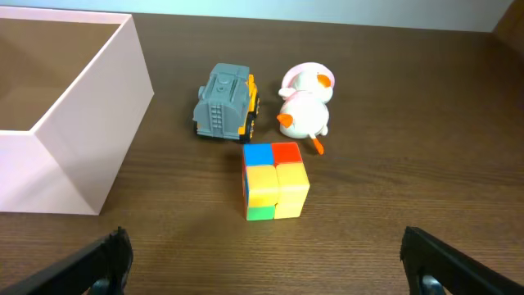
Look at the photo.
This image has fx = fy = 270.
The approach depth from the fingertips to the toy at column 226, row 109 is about 6.8 inches.
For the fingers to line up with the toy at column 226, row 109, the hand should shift 1.3 inches to the left.
